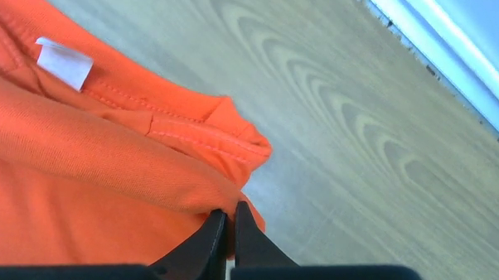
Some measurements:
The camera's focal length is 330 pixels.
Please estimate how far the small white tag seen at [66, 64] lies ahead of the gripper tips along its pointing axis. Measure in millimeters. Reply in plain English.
The approach depth from the fingertips to the small white tag seen at [66, 64] is about 74 mm.

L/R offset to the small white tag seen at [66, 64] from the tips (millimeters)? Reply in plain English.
The lateral offset of the small white tag seen at [66, 64] from the gripper fingertips is 90 mm left.

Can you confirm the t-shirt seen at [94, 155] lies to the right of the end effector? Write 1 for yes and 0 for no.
0

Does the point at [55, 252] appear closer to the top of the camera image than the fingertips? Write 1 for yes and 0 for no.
0.

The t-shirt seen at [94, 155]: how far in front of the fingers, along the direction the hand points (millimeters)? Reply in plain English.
The forward distance from the fingertips along the tool axis to the t-shirt seen at [94, 155] is 24 mm.

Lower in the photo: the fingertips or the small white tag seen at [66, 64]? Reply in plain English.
In the photo, the fingertips appear lower than the small white tag seen at [66, 64].

